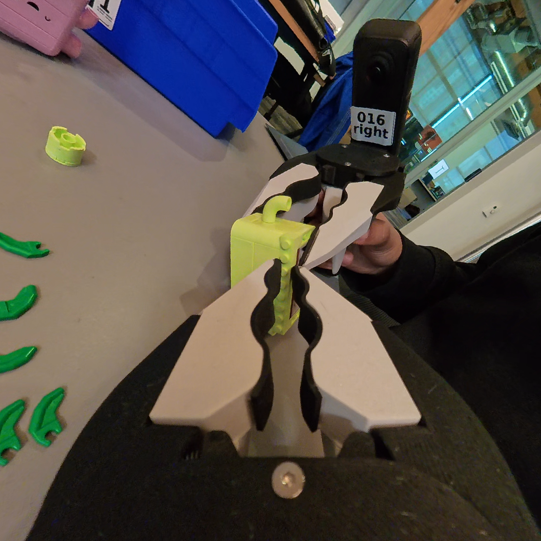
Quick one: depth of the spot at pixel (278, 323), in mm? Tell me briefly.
Relative to the camera, the spot at pixel (278, 323) sits at a depth of 167 millimetres.
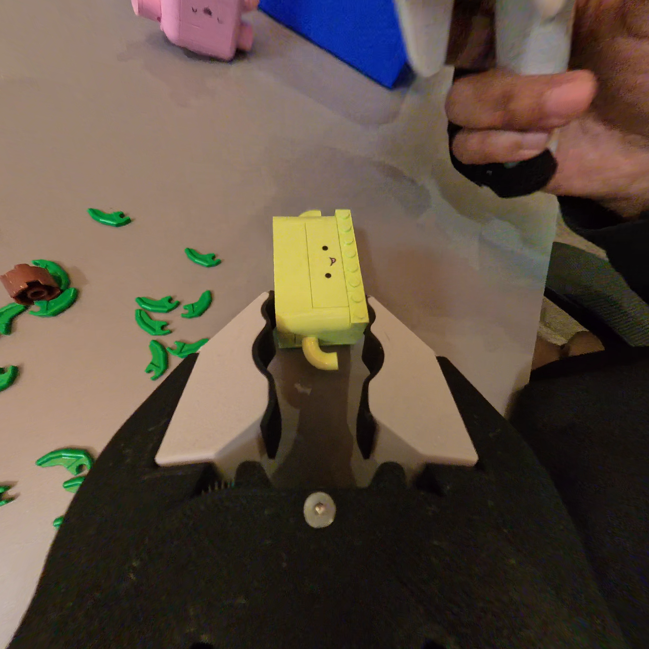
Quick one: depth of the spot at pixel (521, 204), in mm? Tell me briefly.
Relative to the camera, the spot at pixel (521, 204) sits at a depth of 256 millimetres.
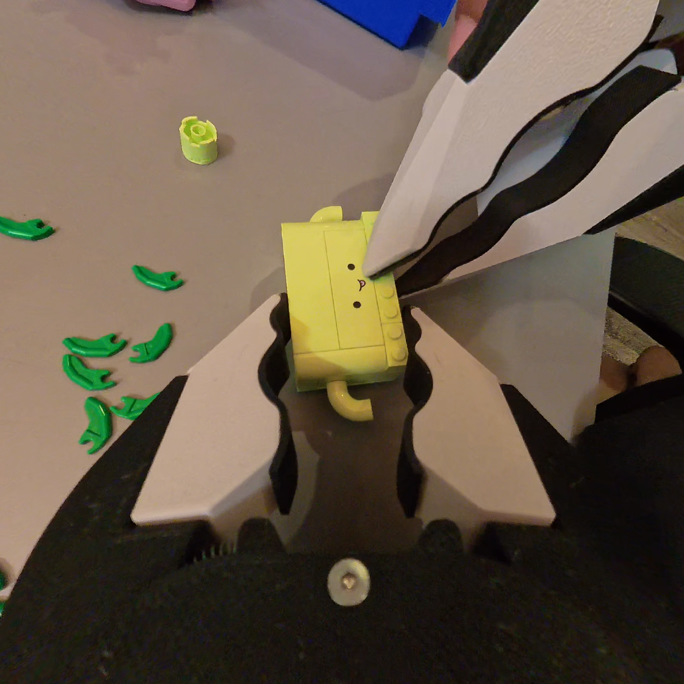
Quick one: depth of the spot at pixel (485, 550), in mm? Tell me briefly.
Relative to the camera, the spot at pixel (485, 550) sits at a depth of 65 millimetres.
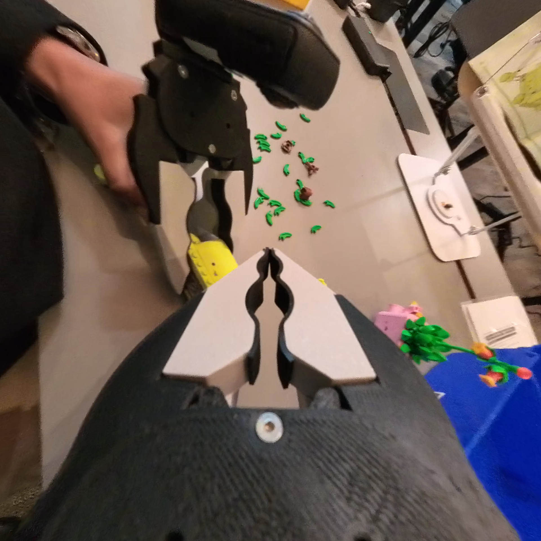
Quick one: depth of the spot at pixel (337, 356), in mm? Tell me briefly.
Relative to the camera, the spot at pixel (337, 356) sits at a depth of 69 millimetres.
